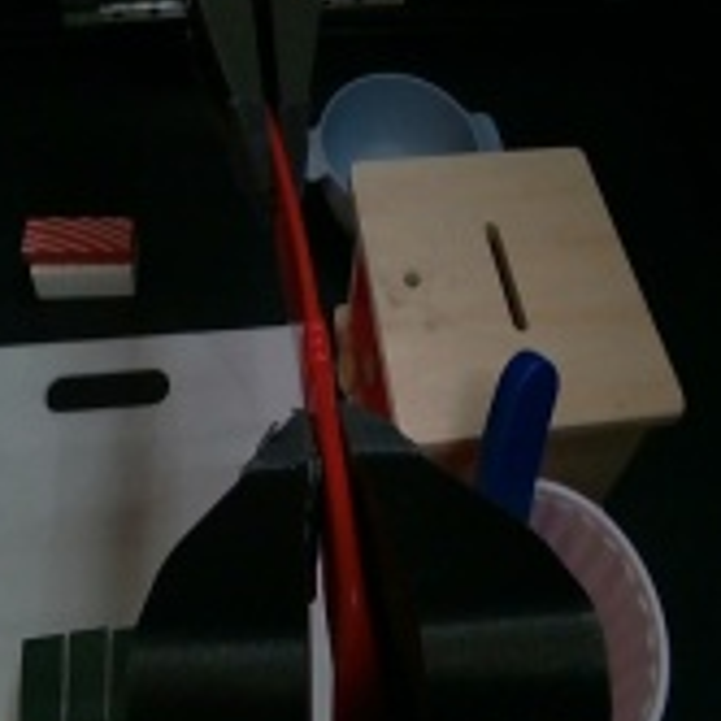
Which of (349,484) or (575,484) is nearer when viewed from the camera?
(349,484)

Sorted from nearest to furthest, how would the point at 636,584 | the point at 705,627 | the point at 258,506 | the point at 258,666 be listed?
1. the point at 258,666
2. the point at 258,506
3. the point at 636,584
4. the point at 705,627

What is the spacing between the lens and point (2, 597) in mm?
360

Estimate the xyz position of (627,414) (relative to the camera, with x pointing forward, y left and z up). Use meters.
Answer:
(0.330, -0.124, -0.019)

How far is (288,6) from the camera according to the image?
0.244 meters

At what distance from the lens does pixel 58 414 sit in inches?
16.32

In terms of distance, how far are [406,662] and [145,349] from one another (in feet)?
1.291

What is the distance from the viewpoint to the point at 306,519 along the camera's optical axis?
95 mm

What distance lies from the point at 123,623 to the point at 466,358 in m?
0.214

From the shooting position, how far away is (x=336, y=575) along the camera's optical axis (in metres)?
0.102

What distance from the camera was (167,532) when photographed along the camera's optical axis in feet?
1.279

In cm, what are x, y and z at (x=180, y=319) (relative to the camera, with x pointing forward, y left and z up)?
(46.1, 12.5, 2.1)

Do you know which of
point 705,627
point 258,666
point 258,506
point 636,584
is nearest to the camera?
point 258,666

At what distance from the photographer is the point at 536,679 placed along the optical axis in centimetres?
7.3

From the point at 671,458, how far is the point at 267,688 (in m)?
0.446

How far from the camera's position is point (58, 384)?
1.391 ft

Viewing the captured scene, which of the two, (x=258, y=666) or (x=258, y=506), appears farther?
(x=258, y=506)

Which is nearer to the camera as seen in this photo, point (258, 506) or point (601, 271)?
point (258, 506)

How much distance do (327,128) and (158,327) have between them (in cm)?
17.5

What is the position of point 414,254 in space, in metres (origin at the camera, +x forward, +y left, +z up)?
(0.356, -0.027, 0.041)

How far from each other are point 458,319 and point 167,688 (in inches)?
11.10

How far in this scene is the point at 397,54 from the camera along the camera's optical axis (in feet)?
2.033
